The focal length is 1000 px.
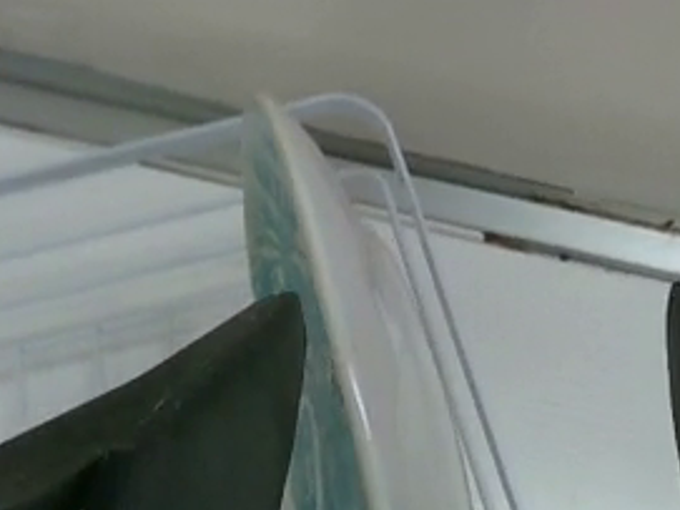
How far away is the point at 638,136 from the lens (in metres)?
0.411

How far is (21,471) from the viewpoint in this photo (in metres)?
0.091

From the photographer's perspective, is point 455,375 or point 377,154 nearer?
point 455,375

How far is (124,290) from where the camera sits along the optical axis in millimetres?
454

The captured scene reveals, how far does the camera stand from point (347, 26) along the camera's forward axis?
1.356 feet

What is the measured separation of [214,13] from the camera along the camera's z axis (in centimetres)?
43.5

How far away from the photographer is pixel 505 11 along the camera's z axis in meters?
0.375

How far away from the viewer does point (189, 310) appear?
44.6cm

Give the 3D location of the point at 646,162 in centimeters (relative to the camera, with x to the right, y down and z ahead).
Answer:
(13.5, -4.1, 42.3)

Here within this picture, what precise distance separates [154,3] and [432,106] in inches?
5.02

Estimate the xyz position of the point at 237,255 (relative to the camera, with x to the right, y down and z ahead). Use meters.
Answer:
(-0.044, -0.001, 0.457)

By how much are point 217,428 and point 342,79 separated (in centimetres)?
34.8

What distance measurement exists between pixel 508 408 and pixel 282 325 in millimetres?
287

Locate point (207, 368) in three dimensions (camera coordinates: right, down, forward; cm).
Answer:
(-1.4, 1.2, 11.7)

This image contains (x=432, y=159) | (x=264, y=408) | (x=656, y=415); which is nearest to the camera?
(x=264, y=408)

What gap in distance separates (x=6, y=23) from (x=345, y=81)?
0.165 metres

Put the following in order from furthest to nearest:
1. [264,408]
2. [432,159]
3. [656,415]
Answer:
[432,159] → [656,415] → [264,408]

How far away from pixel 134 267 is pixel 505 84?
181 mm

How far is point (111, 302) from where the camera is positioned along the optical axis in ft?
1.478

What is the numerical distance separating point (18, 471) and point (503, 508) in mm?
322

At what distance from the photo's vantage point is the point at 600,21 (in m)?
0.361

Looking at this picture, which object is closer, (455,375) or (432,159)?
(455,375)
